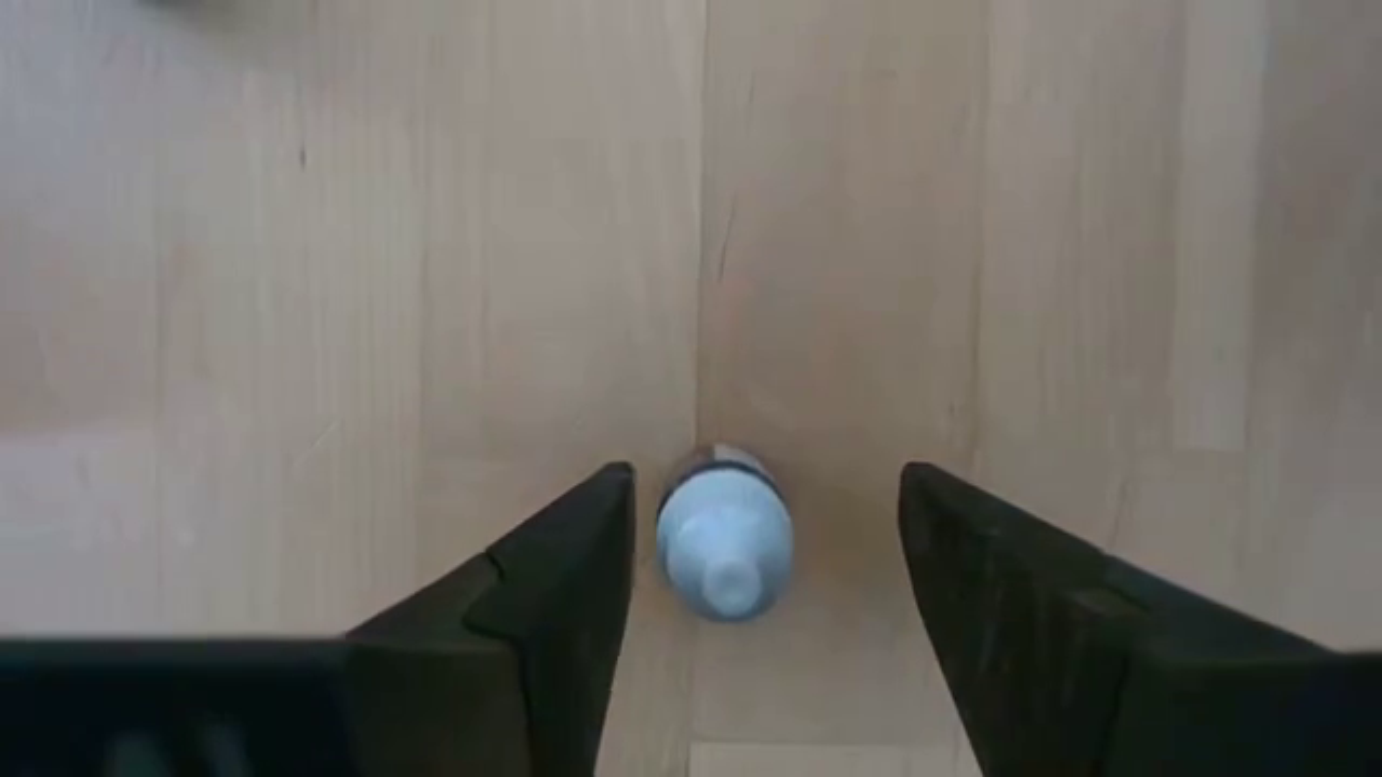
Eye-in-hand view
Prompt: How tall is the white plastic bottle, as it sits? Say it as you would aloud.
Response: Four centimetres.

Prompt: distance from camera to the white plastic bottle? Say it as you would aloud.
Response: Eight centimetres.

